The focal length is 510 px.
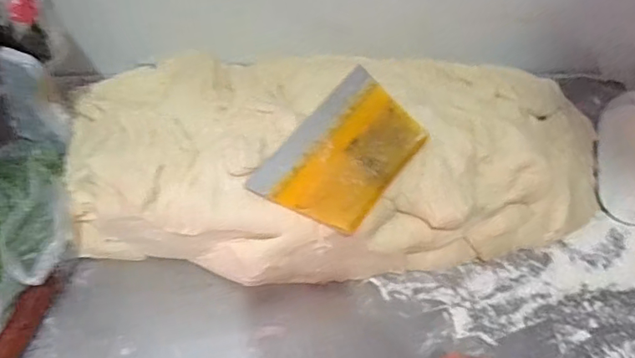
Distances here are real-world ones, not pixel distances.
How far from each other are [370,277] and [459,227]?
4.80 inches

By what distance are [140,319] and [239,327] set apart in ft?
0.369

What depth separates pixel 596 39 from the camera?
2.583 ft

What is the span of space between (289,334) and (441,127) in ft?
0.977

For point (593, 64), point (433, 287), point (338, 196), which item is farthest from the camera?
point (593, 64)

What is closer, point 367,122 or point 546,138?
point 367,122

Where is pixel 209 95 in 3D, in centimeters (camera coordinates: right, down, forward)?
(-13.6, -10.4, 63.7)

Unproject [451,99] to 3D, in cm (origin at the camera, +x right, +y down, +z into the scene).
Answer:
(17.2, -10.1, 65.0)

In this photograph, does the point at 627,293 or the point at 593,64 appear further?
the point at 593,64

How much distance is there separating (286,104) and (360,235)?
19.2cm

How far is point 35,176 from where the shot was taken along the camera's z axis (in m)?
0.590

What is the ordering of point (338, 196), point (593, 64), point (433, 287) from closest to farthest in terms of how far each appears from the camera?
1. point (338, 196)
2. point (433, 287)
3. point (593, 64)

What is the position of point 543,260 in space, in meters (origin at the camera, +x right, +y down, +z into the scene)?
(0.288, 0.104, 0.647)

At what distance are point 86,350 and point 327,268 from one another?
0.278 metres

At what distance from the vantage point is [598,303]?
2.017 feet

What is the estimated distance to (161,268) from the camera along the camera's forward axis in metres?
0.616

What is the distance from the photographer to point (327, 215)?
0.538 meters

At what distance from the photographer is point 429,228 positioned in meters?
0.582

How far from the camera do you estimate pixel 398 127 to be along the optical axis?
0.573 m

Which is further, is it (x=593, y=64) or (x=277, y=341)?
(x=593, y=64)

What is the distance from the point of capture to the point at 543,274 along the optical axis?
0.636 metres

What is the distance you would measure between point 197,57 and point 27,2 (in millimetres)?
244

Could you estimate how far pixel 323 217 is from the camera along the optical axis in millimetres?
539
